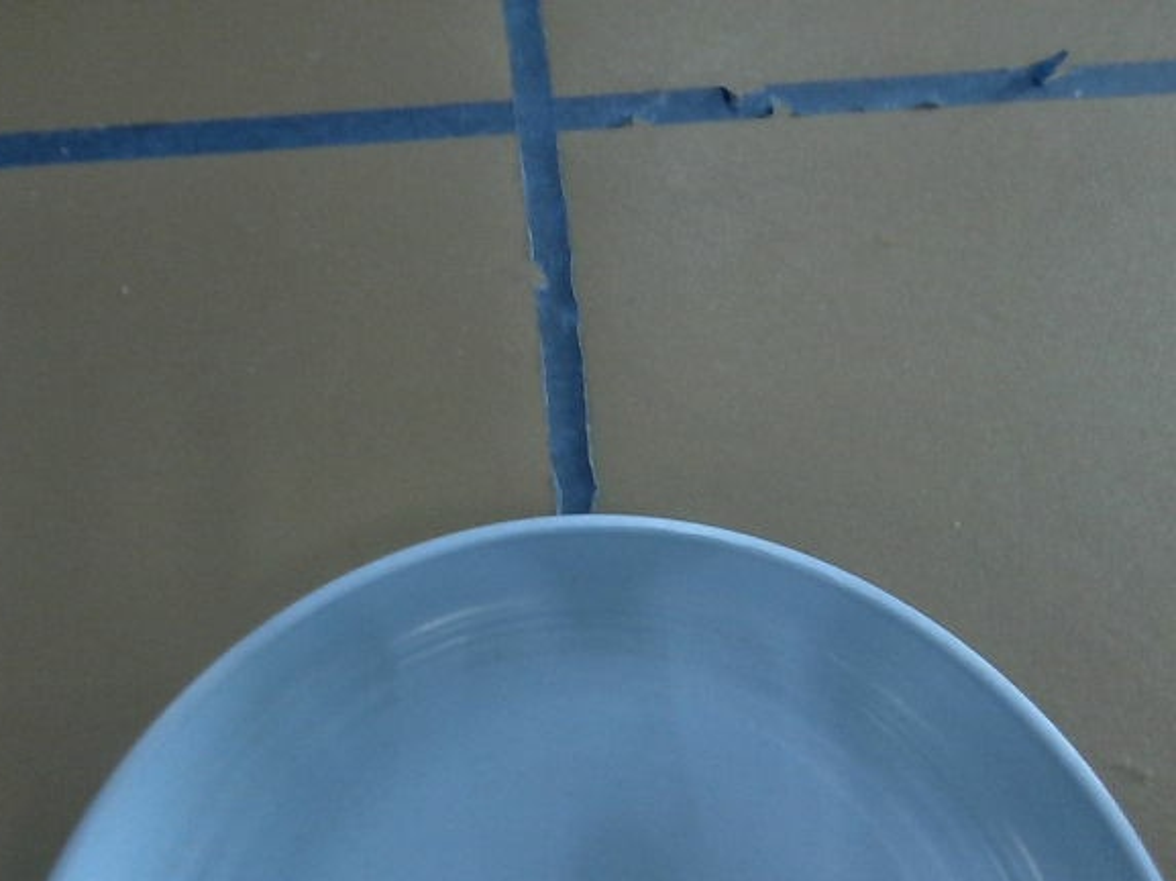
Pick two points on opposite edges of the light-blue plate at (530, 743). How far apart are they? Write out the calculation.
Real span ≈ 16.5 cm
Edges: (137, 747), (1068, 747)
Span in pixels = 1068 − 137 = 931 px
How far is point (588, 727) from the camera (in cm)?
18.8
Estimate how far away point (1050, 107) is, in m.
0.234
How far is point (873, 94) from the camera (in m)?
0.234
